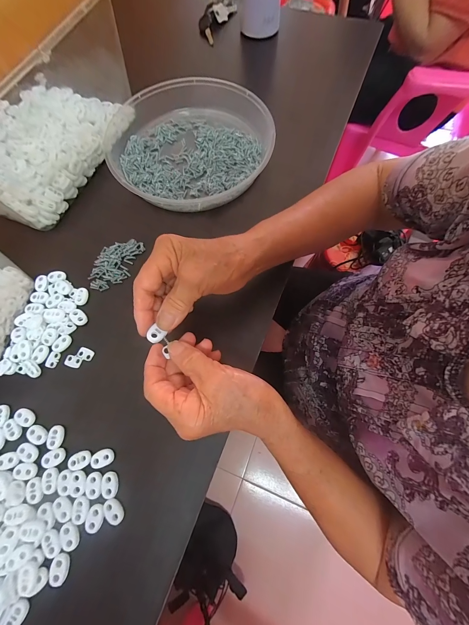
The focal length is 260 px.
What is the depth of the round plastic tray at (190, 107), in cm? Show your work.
Edges: (104, 157), (270, 156)
Real size ≈ 24.3 cm
Apparent size = √((270 − 104)² + (157 − 156)²) = 166 px
Distance from the camera = focal length × real size / apparent size = 260 × 24.3 / 166 = 38.1 cm
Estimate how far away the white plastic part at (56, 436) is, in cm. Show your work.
Edges: (59, 425), (52, 450)
Real size ≈ 2.7 cm
Apparent size = √((59 − 52)² + (450 − 425)²) = 26 px
Distance from the camera = focal length × real size / apparent size = 260 × 2.7 / 26 = 27.0 cm
